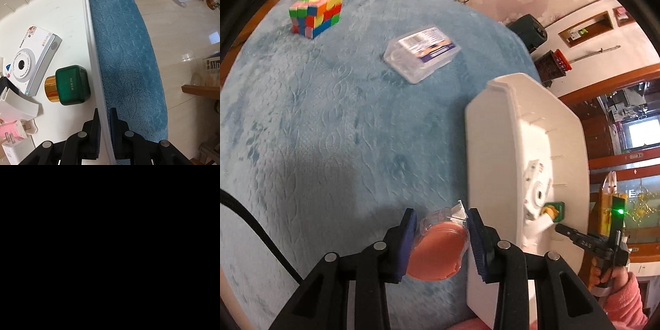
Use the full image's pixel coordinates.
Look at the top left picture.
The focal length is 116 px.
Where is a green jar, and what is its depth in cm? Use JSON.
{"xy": [71, 84], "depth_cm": 10.1}
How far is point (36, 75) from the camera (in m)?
0.123
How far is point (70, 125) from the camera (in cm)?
13.7
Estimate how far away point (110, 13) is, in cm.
12.7
